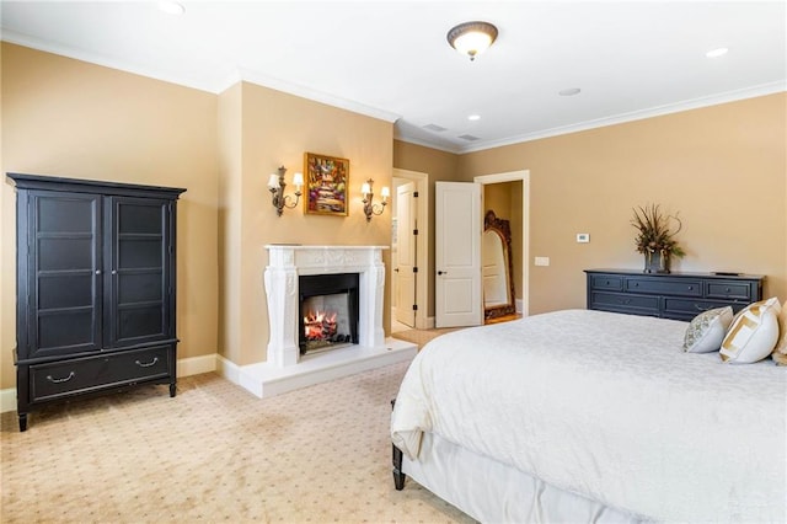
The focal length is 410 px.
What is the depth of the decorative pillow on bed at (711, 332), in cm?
178.9
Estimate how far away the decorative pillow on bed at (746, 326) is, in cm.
159.6
